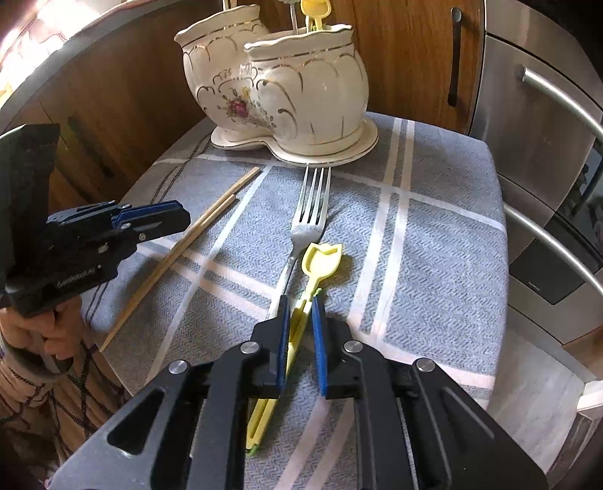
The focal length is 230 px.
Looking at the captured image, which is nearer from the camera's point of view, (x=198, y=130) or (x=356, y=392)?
(x=356, y=392)

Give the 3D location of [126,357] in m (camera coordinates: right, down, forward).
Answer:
(-0.141, 0.091, 0.135)

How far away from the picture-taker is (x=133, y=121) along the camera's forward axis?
0.992 feet

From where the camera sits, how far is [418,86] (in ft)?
0.823

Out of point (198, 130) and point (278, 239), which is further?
point (198, 130)

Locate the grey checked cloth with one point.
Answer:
[434, 226]

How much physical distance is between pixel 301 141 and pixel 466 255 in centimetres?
14.7

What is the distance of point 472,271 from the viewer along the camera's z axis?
122mm

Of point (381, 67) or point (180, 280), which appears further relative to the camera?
point (381, 67)

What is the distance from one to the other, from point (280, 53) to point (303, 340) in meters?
0.175

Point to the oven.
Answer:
[547, 188]

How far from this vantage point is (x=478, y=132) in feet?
0.773

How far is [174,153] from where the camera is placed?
0.287m

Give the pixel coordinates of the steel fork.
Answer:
(310,210)

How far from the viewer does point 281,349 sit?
8.2cm

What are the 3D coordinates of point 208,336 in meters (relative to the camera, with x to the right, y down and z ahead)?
(-0.059, 0.059, 0.136)

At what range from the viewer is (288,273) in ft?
0.493

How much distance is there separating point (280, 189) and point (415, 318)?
0.147m

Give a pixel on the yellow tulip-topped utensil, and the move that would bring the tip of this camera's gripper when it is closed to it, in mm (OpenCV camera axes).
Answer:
(319, 259), offset (12, -29, 16)

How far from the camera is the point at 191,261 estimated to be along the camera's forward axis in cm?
17.3
